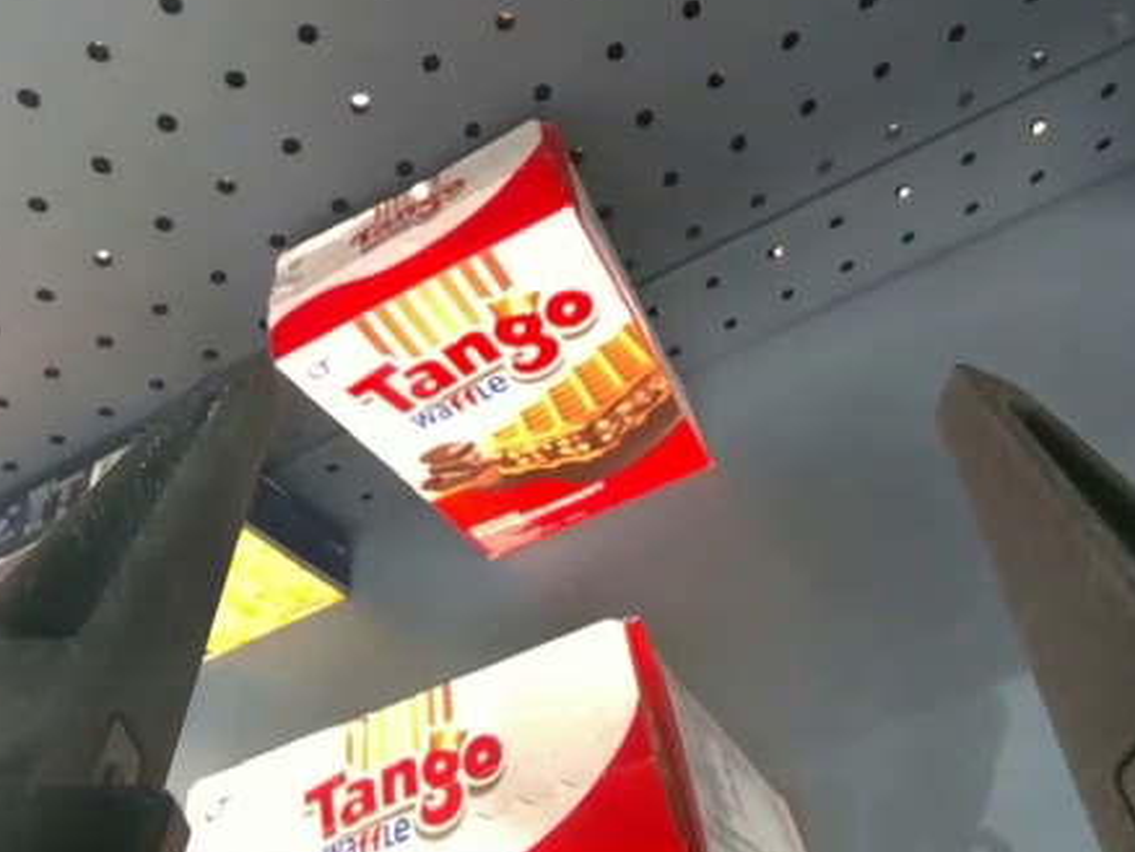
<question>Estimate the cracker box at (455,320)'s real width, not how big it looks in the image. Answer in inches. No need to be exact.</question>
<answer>Approximately 4 in</answer>
